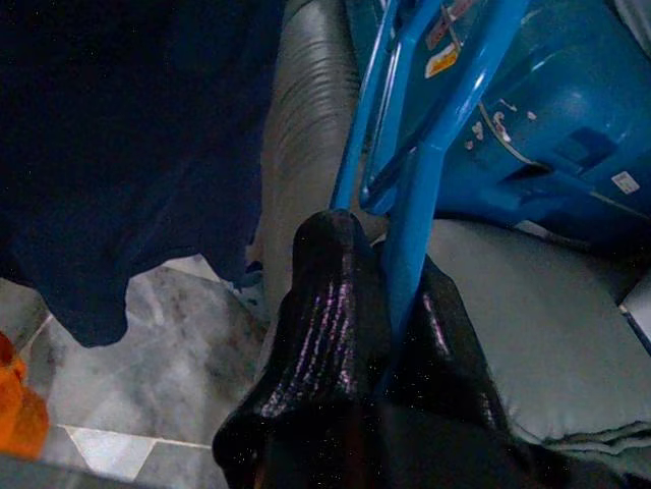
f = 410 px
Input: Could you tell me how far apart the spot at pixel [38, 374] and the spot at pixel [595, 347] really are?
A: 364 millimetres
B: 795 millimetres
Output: B
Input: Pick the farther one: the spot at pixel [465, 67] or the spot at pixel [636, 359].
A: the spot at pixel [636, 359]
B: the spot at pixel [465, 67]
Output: A
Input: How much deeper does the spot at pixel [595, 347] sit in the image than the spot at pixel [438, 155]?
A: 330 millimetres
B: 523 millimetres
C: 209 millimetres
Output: A
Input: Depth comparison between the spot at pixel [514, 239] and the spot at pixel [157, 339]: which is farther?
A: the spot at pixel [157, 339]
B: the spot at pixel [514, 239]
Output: A
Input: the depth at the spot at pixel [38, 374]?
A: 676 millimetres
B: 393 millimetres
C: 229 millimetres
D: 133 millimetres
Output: A
